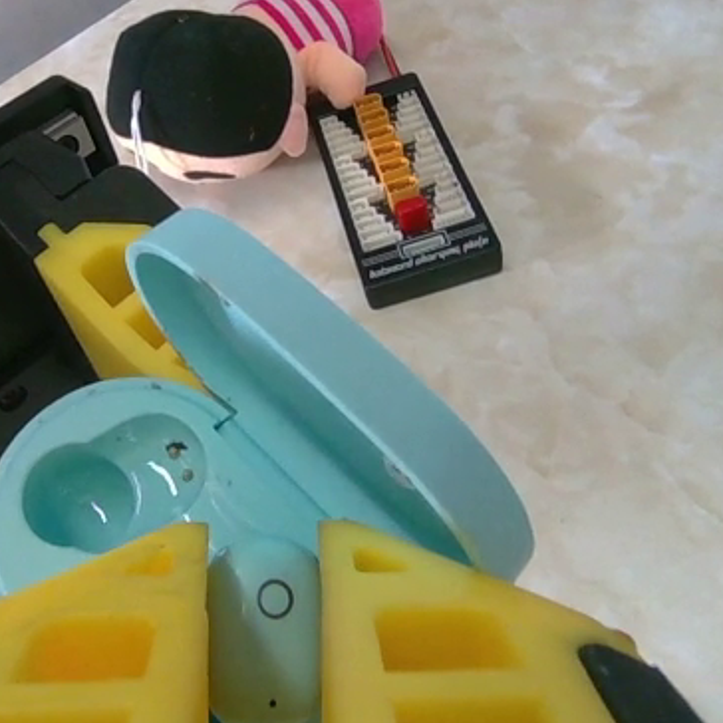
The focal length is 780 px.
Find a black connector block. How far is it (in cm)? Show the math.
Position in the image: (412, 183)
Edges: (339, 210), (463, 169)
Span in pixels = sqrt((463 - 339)**2 + (210 - 169)**2) = 131 px
True span ~ 6.7 cm
Depth = focal length * true span / span in pixels = 780 * 6.7 / 131 = 39.9 cm
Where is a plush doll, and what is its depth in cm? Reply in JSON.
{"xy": [235, 76], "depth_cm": 39.9}
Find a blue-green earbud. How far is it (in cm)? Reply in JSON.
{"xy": [263, 610], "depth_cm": 8.4}
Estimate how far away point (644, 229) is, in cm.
37.0
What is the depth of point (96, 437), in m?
0.109
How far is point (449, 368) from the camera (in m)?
0.355
